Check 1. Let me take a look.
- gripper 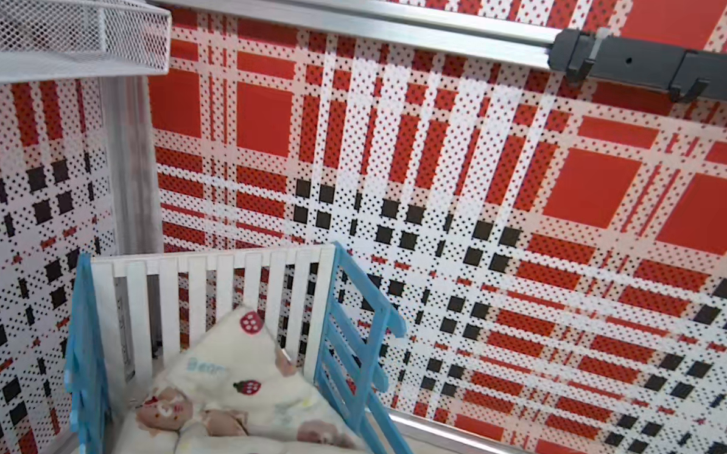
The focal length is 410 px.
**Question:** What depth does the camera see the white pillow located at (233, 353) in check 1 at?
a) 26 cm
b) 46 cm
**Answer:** b

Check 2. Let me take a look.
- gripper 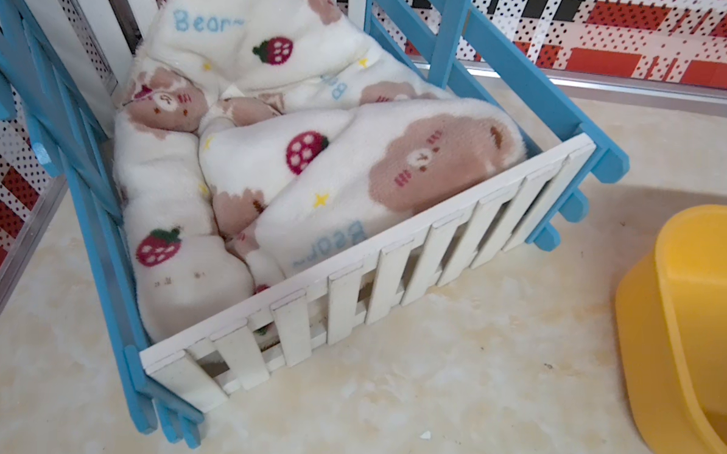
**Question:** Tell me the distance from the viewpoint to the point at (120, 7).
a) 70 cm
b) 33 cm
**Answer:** b

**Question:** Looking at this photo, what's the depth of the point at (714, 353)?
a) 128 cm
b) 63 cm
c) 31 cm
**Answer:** c

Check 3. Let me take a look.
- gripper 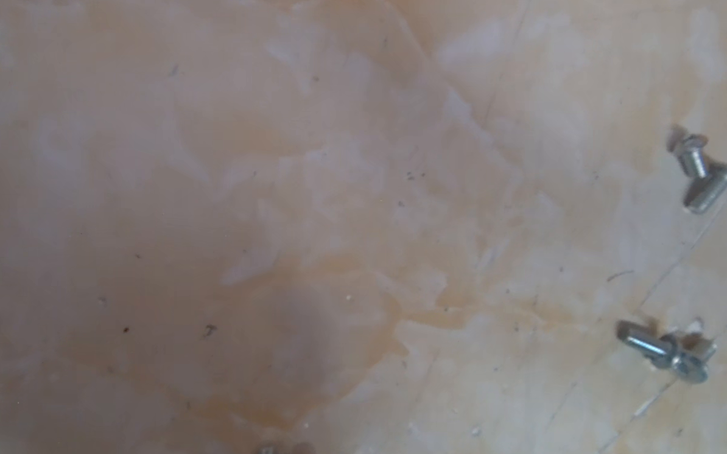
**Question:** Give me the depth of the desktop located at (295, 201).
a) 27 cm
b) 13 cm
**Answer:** b

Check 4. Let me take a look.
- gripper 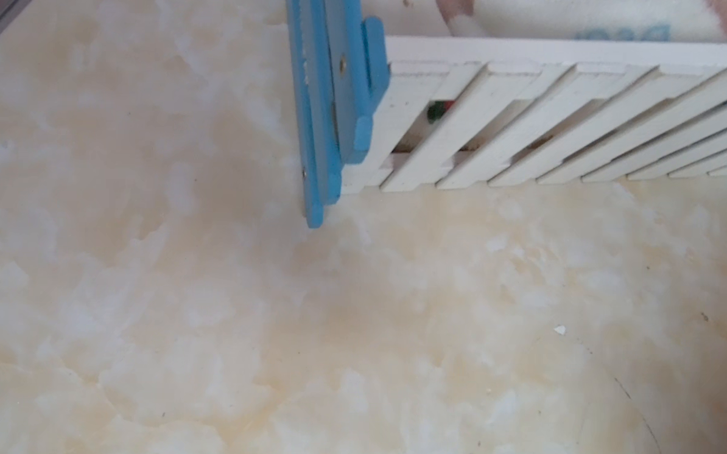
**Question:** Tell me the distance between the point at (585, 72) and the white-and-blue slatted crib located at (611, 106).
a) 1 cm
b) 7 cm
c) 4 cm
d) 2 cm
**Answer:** c

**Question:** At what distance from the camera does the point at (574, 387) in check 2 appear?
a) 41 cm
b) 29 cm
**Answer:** b

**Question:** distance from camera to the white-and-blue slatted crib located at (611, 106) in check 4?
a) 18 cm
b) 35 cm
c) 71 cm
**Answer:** a

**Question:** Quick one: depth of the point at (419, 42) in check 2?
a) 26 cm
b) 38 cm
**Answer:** b

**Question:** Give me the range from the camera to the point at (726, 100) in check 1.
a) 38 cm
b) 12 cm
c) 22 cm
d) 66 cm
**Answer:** a

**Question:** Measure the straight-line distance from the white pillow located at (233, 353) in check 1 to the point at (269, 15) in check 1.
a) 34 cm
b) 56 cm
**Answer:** a

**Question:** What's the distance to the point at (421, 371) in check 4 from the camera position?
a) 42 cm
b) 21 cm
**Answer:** b

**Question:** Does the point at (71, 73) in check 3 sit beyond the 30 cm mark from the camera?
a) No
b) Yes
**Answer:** a

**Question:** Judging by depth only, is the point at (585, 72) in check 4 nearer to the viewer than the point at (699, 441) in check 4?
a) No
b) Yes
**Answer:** b

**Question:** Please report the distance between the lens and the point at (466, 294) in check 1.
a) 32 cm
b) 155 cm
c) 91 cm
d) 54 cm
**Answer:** d

